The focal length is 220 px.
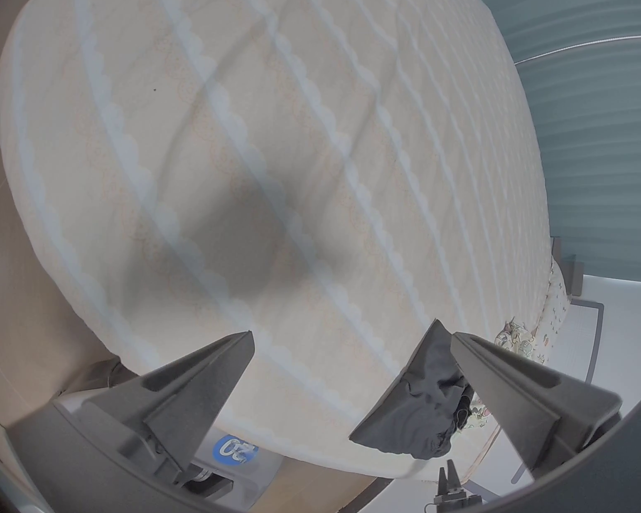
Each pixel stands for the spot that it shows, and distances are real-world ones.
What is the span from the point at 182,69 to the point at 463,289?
45.4 centimetres

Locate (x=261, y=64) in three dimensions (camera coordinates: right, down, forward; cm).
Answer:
(-5.5, -15.7, 13.7)

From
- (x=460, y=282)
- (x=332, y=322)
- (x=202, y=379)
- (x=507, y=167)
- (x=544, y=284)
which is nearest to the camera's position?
(x=202, y=379)

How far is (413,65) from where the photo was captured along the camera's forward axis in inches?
8.28

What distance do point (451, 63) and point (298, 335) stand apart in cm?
48.9

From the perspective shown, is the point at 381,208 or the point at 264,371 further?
the point at 381,208

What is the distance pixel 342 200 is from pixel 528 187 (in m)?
0.791

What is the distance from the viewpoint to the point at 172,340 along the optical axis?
0.468 feet

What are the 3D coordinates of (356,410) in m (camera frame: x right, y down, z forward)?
(0.038, 0.192, 0.237)

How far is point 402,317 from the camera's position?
0.827ft

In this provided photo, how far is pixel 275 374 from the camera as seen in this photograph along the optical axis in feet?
0.605

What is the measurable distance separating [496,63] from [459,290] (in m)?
0.722

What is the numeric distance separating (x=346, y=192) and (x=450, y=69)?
0.340m

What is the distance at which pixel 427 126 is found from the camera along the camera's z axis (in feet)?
0.761

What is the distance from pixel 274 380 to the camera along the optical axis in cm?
18.4

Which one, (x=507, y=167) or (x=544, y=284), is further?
(x=544, y=284)

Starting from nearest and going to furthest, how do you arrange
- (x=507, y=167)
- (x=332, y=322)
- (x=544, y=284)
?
(x=332, y=322) < (x=507, y=167) < (x=544, y=284)

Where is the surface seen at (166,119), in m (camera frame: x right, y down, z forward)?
(-0.111, -0.091, 0.117)

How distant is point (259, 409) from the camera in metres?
0.181

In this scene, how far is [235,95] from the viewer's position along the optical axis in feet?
0.443

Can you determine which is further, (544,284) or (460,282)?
(544,284)

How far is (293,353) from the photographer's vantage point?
7.47 inches

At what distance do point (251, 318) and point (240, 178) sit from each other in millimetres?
107
